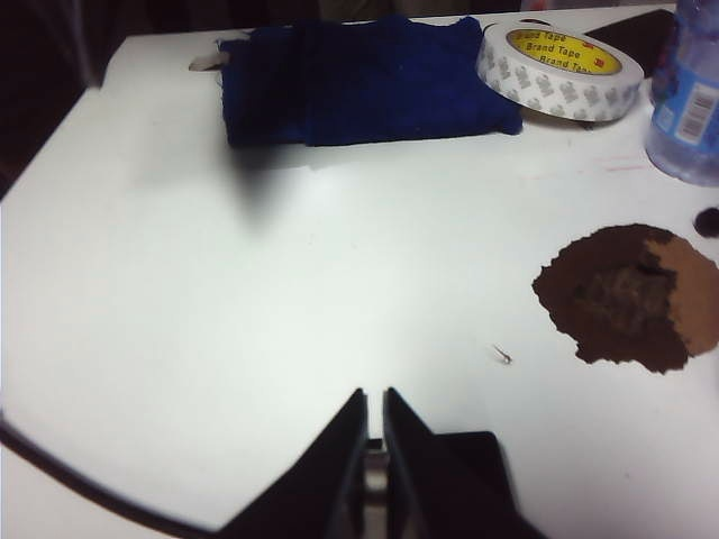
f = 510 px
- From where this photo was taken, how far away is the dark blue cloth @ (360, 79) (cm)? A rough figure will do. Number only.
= 39
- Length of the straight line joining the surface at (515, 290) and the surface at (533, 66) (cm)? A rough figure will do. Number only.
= 17
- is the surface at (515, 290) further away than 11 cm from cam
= Yes
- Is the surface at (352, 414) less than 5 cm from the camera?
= No
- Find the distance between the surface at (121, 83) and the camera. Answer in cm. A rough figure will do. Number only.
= 43
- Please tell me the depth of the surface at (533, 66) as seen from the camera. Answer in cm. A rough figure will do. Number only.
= 33
